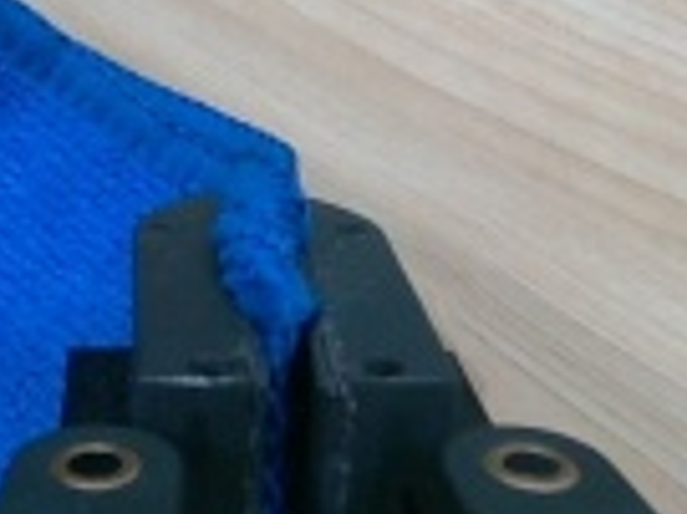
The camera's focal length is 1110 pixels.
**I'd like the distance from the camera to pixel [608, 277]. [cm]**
About 24.6 centimeters from the camera.

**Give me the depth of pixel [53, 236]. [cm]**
About 10.7 centimeters from the camera.

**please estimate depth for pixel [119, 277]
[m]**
Approximately 0.105 meters.

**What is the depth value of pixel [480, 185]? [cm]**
About 25.5 centimeters.

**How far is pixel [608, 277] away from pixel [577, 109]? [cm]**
Best guess: 4.7 centimeters.

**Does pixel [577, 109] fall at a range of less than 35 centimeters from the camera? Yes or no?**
yes

